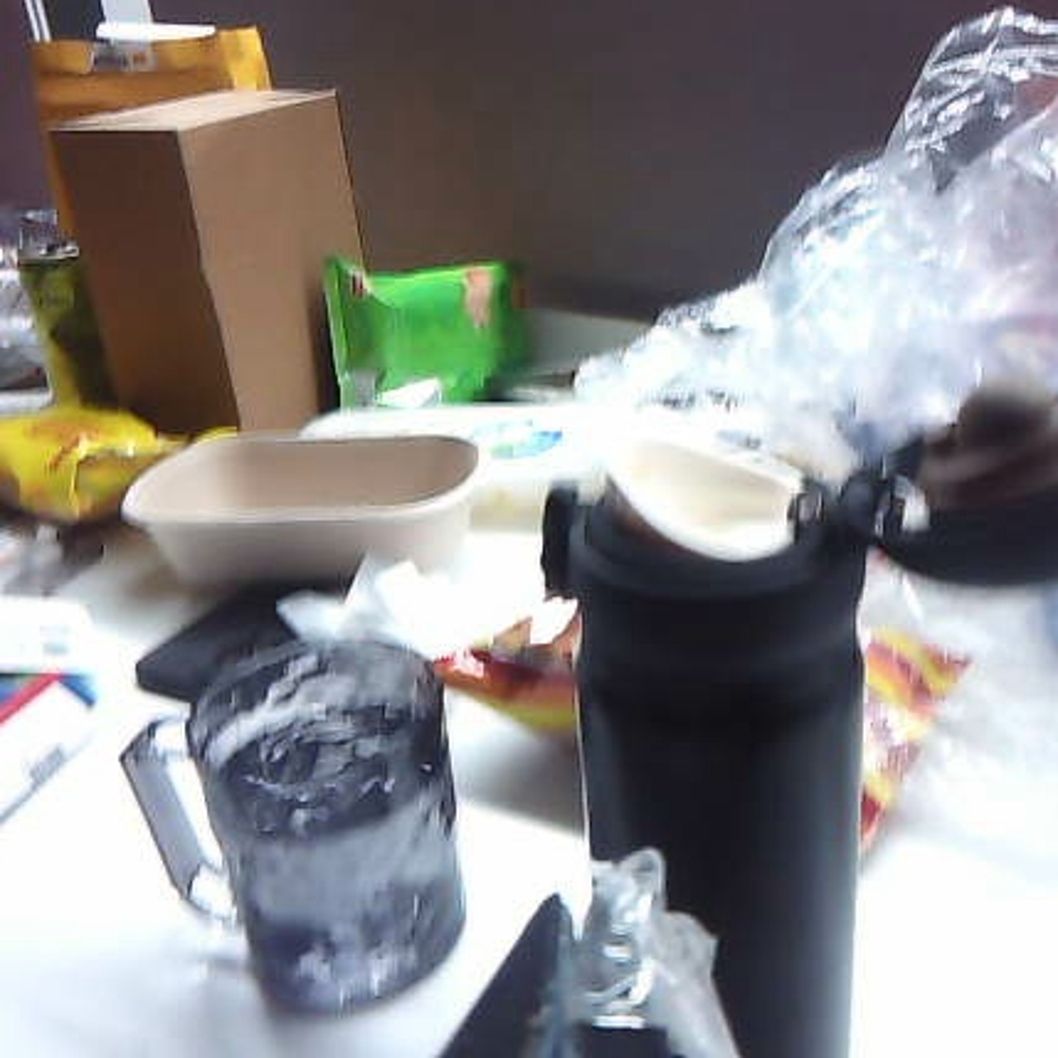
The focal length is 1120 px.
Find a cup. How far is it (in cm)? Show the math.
Location: (344, 711)
Edges: (252, 656), (393, 990)
Size in the image = √((393 − 252)² + (990 − 656)²) = 363 px
True size ≈ 11.7 cm
Depth = focal length × true size / size in the image = 1120 × 11.7 / 363 = 36.1 cm
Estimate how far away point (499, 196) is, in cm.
87.9
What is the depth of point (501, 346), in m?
0.880
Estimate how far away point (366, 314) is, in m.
0.768
